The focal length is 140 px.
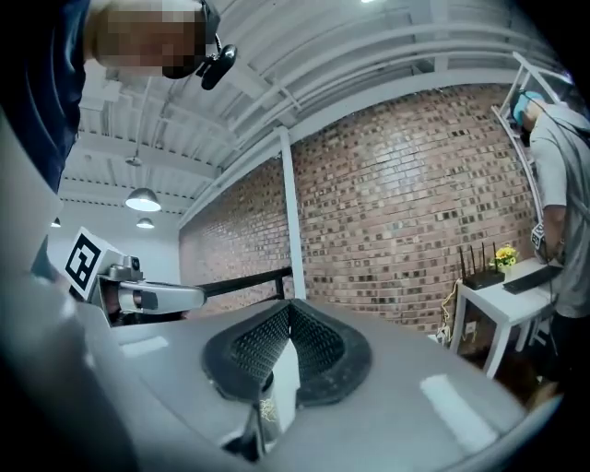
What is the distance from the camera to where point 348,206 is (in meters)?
1.08

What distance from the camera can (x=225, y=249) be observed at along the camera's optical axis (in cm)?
210.3

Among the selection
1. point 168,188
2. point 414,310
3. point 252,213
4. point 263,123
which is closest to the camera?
point 414,310

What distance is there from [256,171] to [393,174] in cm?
158.6

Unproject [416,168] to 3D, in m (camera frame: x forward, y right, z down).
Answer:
(0.776, 0.900, -0.473)

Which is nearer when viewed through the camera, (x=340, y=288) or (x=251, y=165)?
(x=340, y=288)

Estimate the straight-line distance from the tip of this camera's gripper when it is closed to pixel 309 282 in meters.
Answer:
1.22

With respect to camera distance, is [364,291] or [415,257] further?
[364,291]

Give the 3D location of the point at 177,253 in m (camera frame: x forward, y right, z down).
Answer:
(3.752, -3.864, 0.725)

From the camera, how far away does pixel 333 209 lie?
3.799 feet

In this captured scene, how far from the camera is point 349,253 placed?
105.6cm

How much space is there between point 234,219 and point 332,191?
1.49m

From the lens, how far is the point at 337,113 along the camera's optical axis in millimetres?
1123

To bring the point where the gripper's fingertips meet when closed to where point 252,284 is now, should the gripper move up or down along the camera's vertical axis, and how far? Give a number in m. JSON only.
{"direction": "down", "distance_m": 0.333}

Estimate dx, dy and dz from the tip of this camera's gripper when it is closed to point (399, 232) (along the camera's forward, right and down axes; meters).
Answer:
(0.746, 0.757, -0.048)

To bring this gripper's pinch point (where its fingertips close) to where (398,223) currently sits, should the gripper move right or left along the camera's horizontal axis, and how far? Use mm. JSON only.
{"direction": "right", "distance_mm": 754}

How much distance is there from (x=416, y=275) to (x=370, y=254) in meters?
0.37

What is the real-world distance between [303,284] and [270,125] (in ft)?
6.28

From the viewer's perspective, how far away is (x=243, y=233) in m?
1.84

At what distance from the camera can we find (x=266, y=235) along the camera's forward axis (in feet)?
5.18

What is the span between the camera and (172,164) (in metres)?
1.66

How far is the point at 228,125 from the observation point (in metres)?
1.40

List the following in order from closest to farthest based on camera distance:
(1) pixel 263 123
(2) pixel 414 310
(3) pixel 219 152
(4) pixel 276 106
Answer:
(2) pixel 414 310, (4) pixel 276 106, (1) pixel 263 123, (3) pixel 219 152

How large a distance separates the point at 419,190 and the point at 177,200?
4647 millimetres

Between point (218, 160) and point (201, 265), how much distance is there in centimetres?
222.6

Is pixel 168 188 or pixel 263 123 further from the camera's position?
pixel 168 188

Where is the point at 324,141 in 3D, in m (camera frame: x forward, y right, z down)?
(1.227, 0.294, -0.906)
